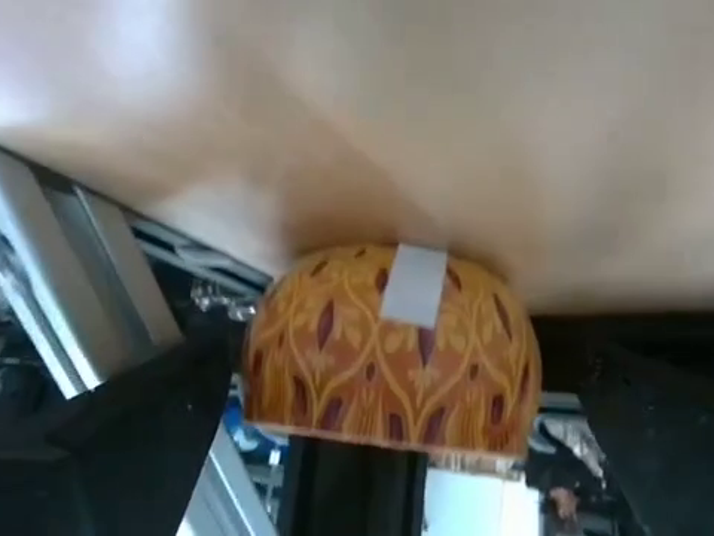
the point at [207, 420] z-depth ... 9.3cm
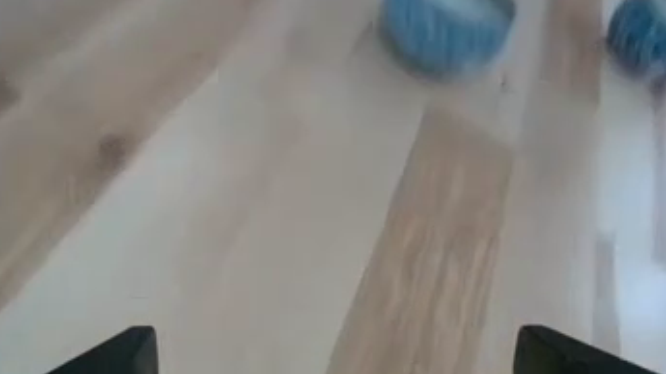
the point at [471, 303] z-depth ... 24.6cm
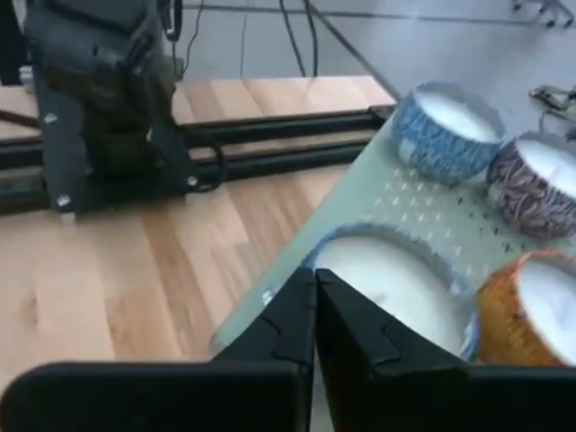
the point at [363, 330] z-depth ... 7.0cm
